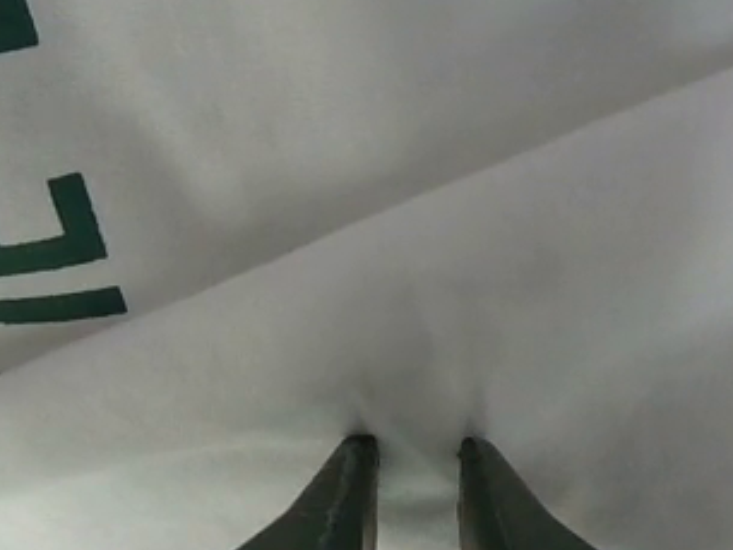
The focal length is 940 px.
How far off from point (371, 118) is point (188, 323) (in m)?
0.040

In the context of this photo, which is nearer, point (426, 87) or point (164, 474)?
point (426, 87)

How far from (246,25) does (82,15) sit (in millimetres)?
20

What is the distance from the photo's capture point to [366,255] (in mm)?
131

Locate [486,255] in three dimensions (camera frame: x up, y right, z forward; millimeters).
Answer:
(3, 17, 129)

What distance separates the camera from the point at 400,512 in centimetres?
14.9

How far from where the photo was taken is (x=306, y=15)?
0.118m

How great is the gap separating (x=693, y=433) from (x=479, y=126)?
0.191 ft

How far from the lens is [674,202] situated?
12.5cm

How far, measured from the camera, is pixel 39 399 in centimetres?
14.0

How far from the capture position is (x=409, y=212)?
0.423 feet

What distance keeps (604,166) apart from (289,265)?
0.147 ft

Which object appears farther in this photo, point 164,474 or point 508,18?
point 164,474

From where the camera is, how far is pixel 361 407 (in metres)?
0.141

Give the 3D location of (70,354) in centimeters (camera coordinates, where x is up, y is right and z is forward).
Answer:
(-1.2, -4.3, 13.8)

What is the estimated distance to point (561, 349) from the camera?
0.134 metres

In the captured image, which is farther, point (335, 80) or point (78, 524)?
point (78, 524)

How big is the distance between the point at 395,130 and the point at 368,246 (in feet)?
0.054

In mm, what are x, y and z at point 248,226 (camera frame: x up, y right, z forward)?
(6, -16, 131)

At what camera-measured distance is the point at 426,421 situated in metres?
0.141

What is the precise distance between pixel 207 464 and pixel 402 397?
0.106 feet
